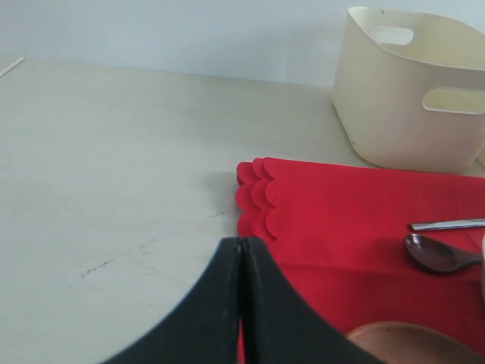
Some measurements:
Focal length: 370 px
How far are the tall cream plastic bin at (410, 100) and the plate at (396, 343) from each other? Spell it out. Ten inches
